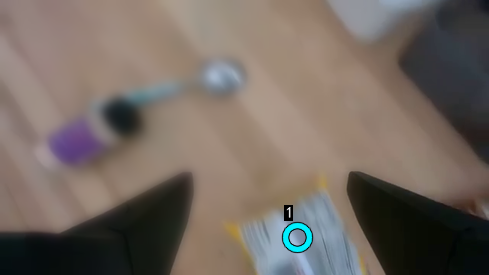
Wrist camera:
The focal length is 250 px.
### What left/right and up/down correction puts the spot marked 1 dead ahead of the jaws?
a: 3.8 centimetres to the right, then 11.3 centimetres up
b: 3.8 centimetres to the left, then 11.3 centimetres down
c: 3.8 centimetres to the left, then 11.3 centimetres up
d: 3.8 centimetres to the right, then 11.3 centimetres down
d: 3.8 centimetres to the right, then 11.3 centimetres down

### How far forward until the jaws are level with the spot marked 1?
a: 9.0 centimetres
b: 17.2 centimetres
a: 9.0 centimetres

